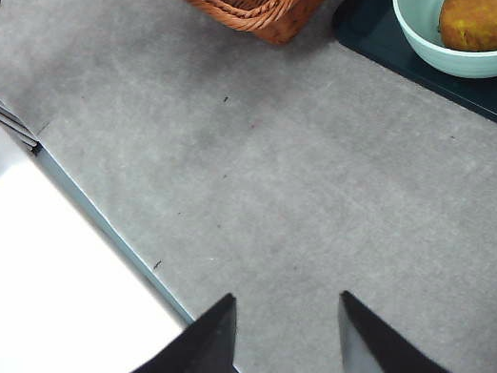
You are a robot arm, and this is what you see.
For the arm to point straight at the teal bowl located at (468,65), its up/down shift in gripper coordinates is 0.06 meters up.
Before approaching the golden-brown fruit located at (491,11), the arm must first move 0.13 meters to the right and 0.09 meters up.
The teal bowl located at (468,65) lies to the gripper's right.
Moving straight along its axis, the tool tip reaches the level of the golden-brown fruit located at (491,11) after 0.20 meters.
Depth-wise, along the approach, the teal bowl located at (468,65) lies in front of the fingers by 0.18 meters.
